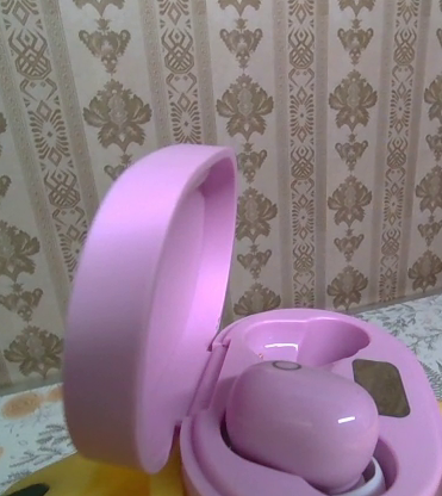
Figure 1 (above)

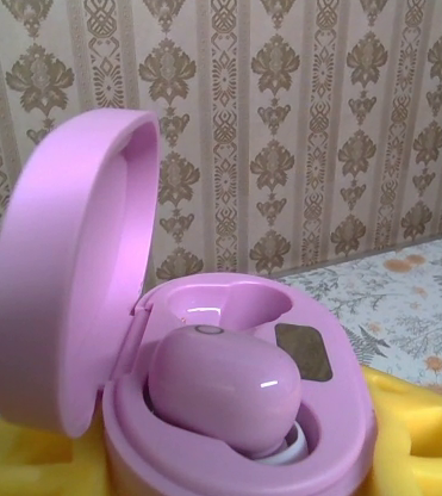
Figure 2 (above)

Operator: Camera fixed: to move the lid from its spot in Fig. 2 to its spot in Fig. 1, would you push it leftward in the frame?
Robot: no
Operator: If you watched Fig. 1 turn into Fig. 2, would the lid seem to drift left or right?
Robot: left
